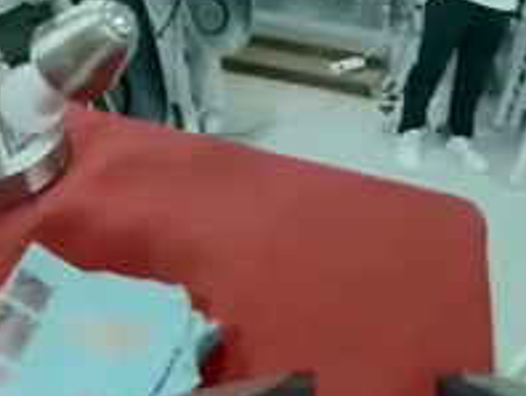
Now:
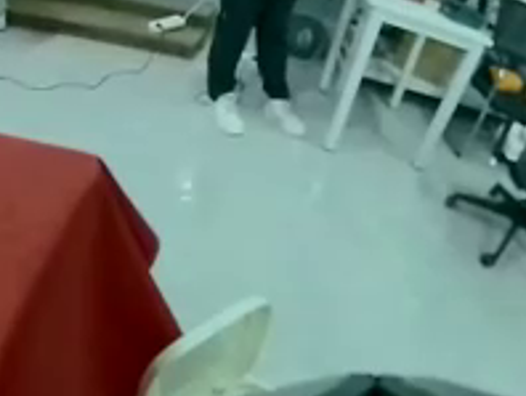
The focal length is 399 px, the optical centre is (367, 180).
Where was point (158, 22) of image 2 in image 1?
[340, 64]
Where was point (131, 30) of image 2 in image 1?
[318, 72]
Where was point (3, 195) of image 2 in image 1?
[421, 235]
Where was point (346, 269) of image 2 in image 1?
out of view
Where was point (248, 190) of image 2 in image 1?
hidden
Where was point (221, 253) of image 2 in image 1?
hidden
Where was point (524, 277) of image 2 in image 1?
out of view
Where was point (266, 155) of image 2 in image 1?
[455, 191]
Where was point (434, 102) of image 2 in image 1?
out of view
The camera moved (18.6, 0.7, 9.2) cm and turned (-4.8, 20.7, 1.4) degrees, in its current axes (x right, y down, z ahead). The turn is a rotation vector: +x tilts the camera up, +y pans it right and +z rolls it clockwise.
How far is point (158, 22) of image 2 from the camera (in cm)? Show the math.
Same point in image 1: (340, 64)
Lens distortion: too large to triangulate
Estimated depth ≈ 221.8 cm
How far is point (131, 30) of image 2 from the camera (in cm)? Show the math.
Same point in image 1: (318, 72)
Lens distortion: too large to triangulate
Estimated depth ≈ 208.5 cm
